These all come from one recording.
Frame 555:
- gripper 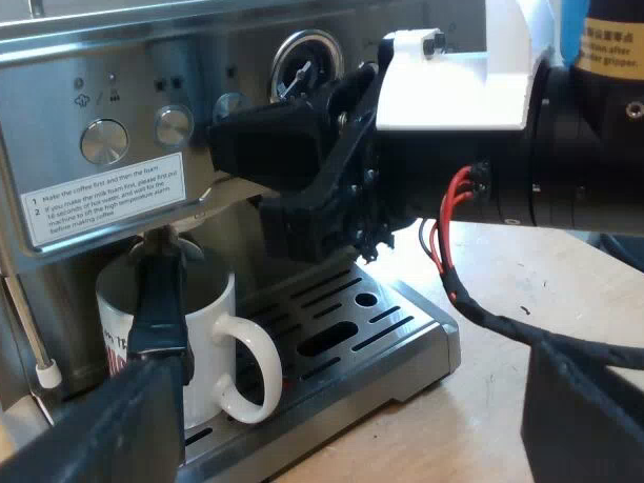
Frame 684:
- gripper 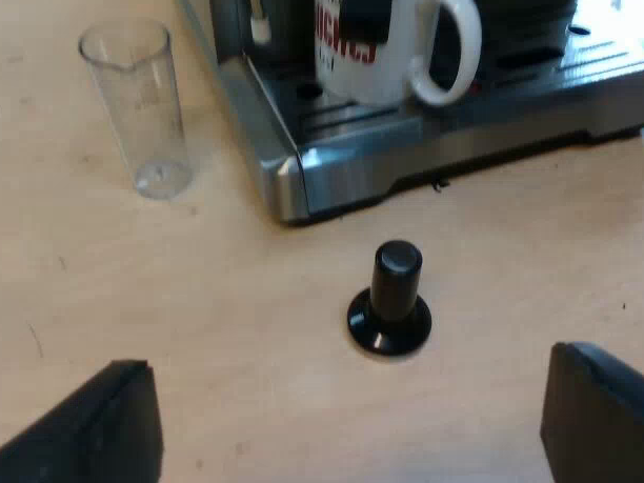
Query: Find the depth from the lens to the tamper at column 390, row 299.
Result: The tamper at column 390, row 299 has a depth from the camera of 33.7 cm.
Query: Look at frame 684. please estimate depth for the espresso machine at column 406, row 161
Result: The espresso machine at column 406, row 161 sits 42.0 cm from the camera.
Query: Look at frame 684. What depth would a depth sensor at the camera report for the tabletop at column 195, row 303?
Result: The depth at the tabletop at column 195, row 303 is 38.8 cm.
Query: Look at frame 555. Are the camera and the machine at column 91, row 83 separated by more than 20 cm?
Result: Yes
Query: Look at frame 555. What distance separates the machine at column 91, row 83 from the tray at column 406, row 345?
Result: The Euclidean distance from the machine at column 91, row 83 to the tray at column 406, row 345 measures 31.6 cm.
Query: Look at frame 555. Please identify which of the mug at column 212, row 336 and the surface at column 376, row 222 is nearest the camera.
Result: Weighing the mug at column 212, row 336 against the surface at column 376, row 222 for camera distance, the nearer is the surface at column 376, row 222.
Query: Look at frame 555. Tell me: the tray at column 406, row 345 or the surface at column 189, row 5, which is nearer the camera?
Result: The nearer to the camera, of the tray at column 406, row 345 and the surface at column 189, row 5, is the surface at column 189, row 5.
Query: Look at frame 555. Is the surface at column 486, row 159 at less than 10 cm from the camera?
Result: No
